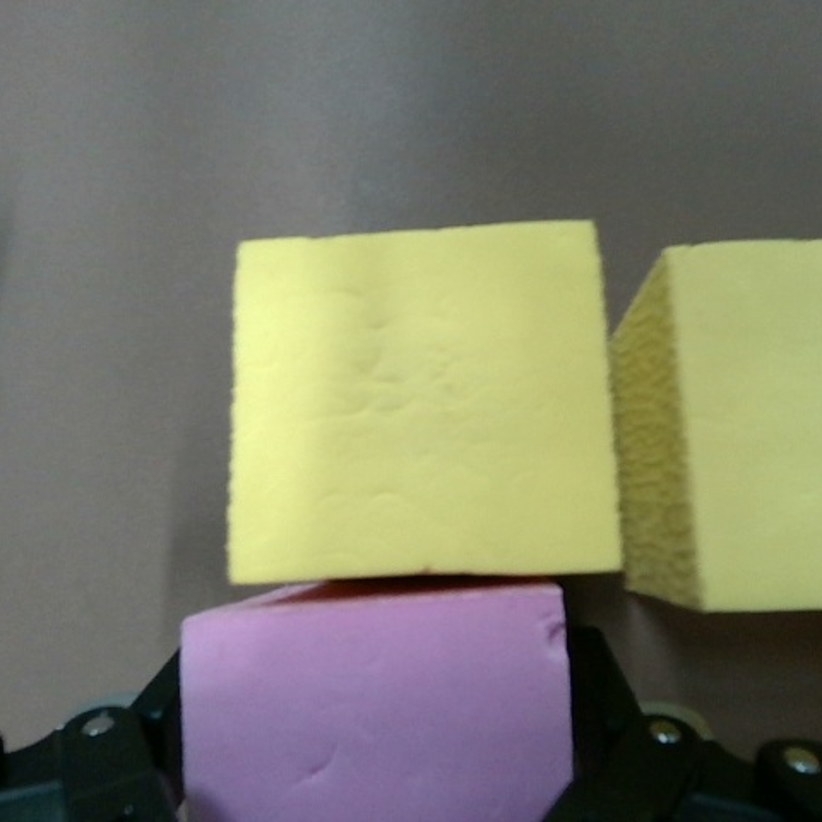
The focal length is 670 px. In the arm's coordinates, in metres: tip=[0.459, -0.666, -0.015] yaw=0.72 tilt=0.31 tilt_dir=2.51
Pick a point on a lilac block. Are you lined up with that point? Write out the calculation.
Lilac block: pixel (406, 697)
Going straight down, the gripper lands at: (398, 669)
Error right in the image: about 0.010 m
Error up in the image: about 0.004 m
Image right, in the arm's axes = (cos(yaw), sin(yaw)) = (cos(0.72), sin(0.72)) = (0.752, 0.659)
Image up, in the arm's axes = (-sin(yaw), cos(yaw)) = (-0.659, 0.752)
Move = error right * image right + error up * image up = 0.010 * (0.752, 0.659) + 0.004 * (-0.659, 0.752) = (0.005, 0.010) m
Goal = tip + move = (0.459, -0.666) + (0.005, 0.010) = (0.464, -0.656) m
Distance to move = sqrt(0.005^2 + 0.010^2) = 0.011 m
Lined up (within 0.02 m)? 0.011 < 0.02, so yes
